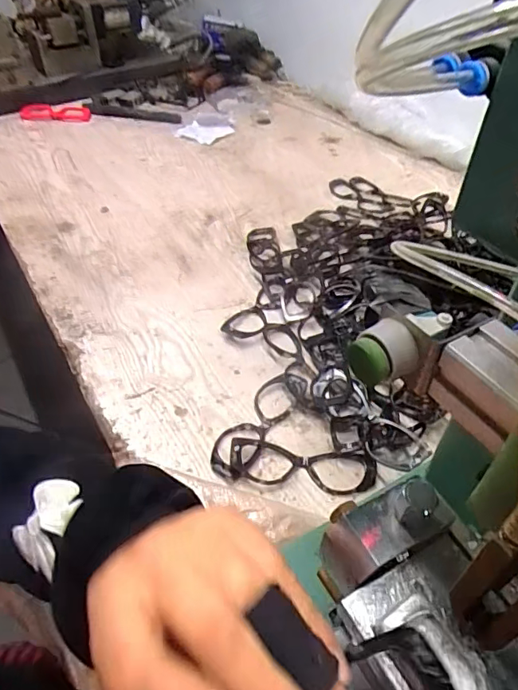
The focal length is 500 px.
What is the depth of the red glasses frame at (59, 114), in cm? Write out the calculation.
Edges: (19, 112), (90, 112)
Physical span ≈ 14.3 cm
Span in pixels = 90 − 19 = 71 px
Distance = focal length × physical span / span in pixels = 500 × 14.3 / 71 = 100.7 cm
